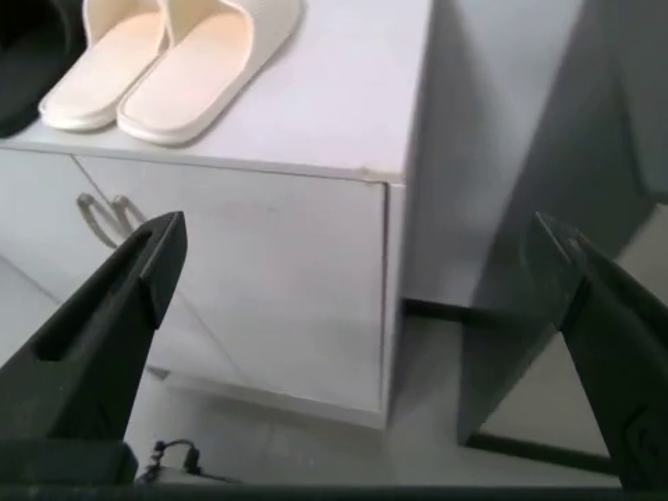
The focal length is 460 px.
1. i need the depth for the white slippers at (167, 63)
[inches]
Approximately 14.0 inches.
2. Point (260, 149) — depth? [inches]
I'd say 12.6 inches.
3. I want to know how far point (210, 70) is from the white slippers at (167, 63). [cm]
About 3.7 centimetres, straight-line.
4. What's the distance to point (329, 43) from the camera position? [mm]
I'd say 375 millimetres.
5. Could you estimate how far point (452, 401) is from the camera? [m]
About 0.881 metres from the camera.
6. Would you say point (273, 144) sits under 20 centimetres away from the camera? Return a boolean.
False
